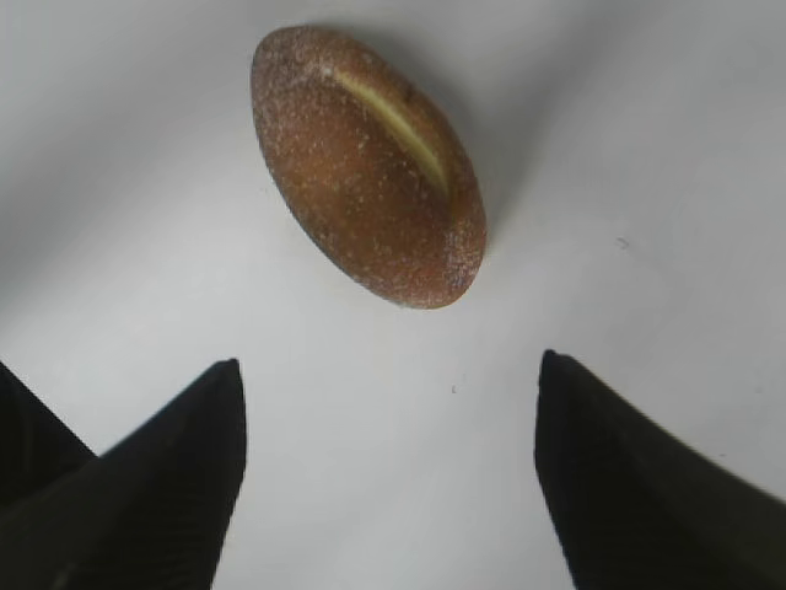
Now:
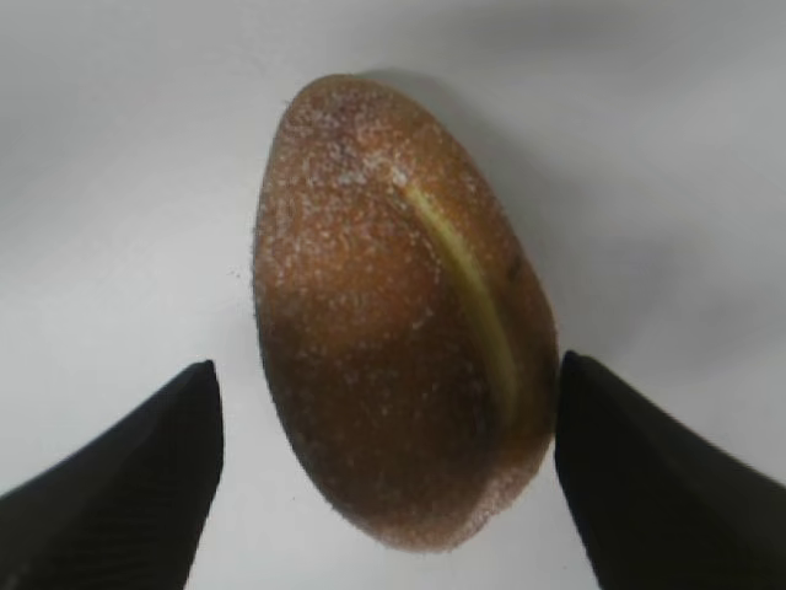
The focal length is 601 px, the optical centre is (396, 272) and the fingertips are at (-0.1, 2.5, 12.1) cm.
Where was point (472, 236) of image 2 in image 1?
[377, 86]
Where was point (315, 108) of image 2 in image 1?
[266, 51]
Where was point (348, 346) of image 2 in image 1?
[327, 170]
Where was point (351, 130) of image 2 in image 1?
[291, 56]
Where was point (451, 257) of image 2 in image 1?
[371, 104]
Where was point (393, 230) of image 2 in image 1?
[330, 98]
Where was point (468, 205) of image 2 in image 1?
[369, 71]
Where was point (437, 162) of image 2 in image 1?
[345, 54]
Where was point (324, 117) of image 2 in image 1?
[273, 54]
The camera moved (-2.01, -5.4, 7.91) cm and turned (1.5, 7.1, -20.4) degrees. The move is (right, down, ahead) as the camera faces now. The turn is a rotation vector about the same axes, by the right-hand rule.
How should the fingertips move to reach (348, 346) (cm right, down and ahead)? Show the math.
Match in image 1: (327, 170)
Lens distortion: small
Without the rotation = (327, 170) rotated by (-1.5, -7.1, 20.4) degrees = (290, 153)
Disparity in y = 153 - 346 = -193 px
Pixels from centre = 153 - 272 = -119 px
Depth = (focal length · move down - pixels from centre · move ahead) / disparity = (601 · (-5.4) - (-119) · 7.91) / (-193) = (-3245.4 - (-941.29)) / (-193) = -2304.11 / (-193) = 11.9 cm
Right of the camera = (x - centre x) · depth / focal length = (348 - 396) · 11.9 / 601 = -1.0 cm
Down from the camera = (y - centre y) · depth / focal length = (346 - 272) · 11.9 / 601 = 1.5 cm
From the fingertips = (right, down, depth) - fingertips = (-1.0, 1.5, 11.9) - (-0.1, 2.5, 12.1) = (-0.9, -1.0, -0.2) cm
Between the fingers? maybe
